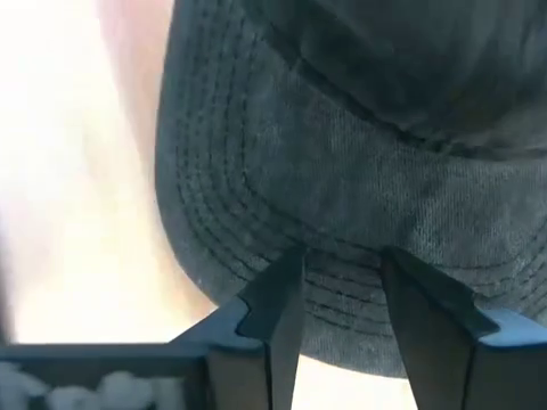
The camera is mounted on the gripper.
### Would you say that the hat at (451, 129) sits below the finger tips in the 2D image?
No.

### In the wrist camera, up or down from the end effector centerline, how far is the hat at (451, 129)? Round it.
Up by 4 centimetres.

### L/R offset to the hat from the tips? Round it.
Right by 3 centimetres.

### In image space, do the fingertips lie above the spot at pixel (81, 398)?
Yes.

